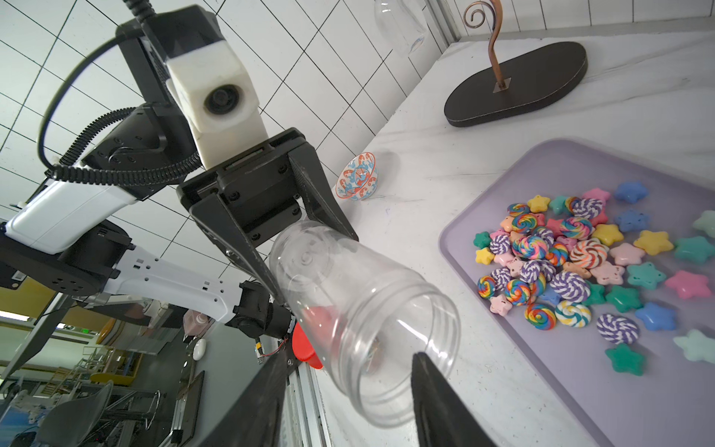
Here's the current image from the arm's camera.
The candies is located 29.7 centimetres from the end effector's fingertips.
